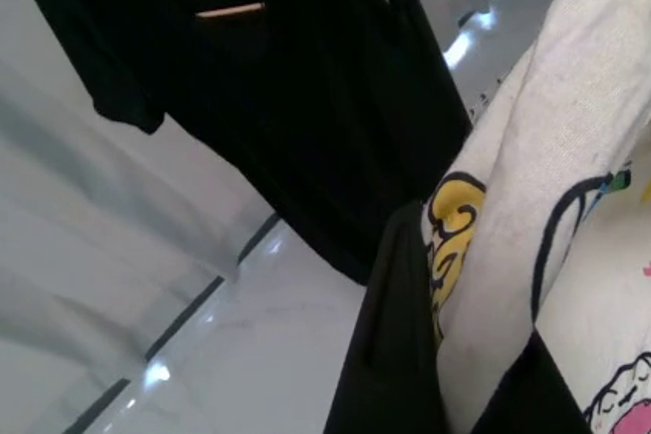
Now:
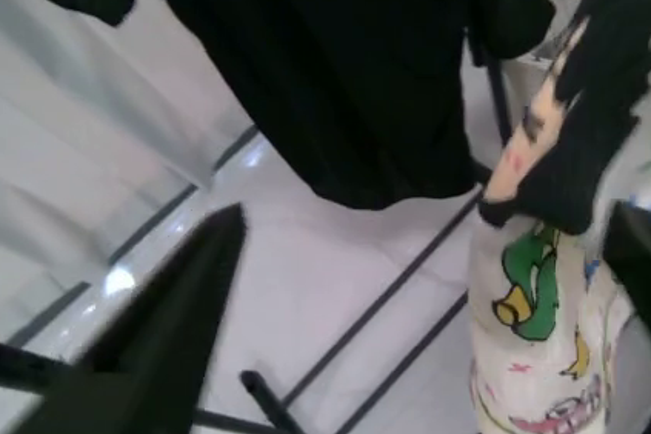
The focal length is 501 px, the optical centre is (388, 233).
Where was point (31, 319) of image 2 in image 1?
[76, 418]
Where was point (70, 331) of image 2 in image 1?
[112, 426]
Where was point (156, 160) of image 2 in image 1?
[184, 257]
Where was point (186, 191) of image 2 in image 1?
[214, 283]
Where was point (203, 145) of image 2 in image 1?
[227, 239]
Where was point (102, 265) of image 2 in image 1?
[140, 361]
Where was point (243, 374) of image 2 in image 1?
out of view
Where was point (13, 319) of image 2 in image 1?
[60, 420]
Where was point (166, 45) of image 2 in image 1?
[187, 153]
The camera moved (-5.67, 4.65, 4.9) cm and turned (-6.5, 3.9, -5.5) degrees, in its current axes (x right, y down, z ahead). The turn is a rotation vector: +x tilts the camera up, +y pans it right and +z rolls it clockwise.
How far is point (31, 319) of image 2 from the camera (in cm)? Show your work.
Match in image 1: (76, 418)
Lens distortion: too large to triangulate
Depth by eye ≈ 140.2 cm
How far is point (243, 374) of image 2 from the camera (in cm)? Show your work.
Match in image 1: out of view, so can't triangulate
Depth by eye ≈ 115.1 cm
